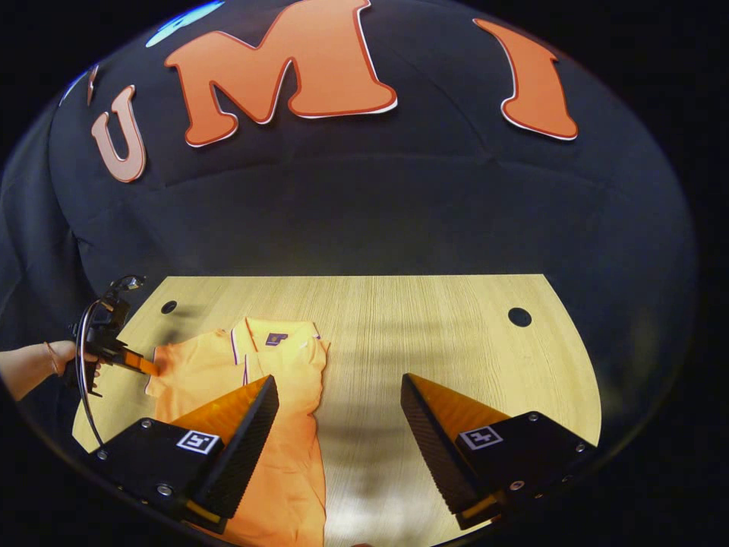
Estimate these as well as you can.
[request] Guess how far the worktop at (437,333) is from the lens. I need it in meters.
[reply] 0.387 meters
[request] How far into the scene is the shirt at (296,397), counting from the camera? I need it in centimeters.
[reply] 29.0 centimeters
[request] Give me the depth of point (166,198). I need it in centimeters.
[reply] 38.3 centimeters
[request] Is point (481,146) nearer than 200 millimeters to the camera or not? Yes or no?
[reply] no
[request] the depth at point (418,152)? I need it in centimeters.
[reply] 30.5 centimeters
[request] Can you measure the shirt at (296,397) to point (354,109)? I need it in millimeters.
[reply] 454 millimeters
